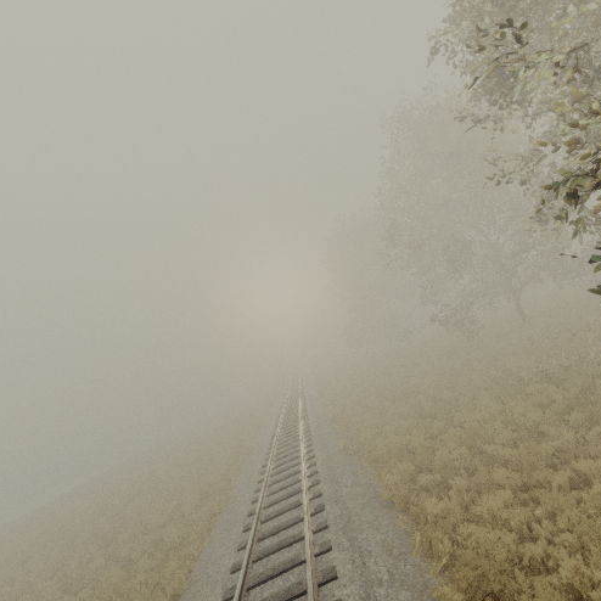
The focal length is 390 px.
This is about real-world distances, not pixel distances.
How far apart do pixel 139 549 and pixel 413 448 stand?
10.5 meters

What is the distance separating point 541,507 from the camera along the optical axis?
25.6ft

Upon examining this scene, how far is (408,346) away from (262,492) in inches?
1311

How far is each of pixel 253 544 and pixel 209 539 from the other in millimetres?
3359

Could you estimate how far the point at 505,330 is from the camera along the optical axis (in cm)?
2751

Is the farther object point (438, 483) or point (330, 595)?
point (438, 483)

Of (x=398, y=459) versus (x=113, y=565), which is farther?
(x=113, y=565)

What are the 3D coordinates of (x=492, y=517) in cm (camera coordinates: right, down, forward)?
(380, 427, 788)

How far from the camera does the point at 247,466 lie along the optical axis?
20.5m

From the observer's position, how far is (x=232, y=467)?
73.5 feet

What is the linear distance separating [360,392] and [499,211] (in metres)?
16.3

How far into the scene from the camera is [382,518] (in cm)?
935

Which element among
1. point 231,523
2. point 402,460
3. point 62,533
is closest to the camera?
point 402,460

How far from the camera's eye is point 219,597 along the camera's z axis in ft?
28.7

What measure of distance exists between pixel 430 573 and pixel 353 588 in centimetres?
136

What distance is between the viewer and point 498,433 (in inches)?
463

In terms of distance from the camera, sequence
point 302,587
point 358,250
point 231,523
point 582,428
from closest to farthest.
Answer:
point 302,587, point 582,428, point 231,523, point 358,250

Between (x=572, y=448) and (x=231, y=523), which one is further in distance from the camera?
(x=231, y=523)
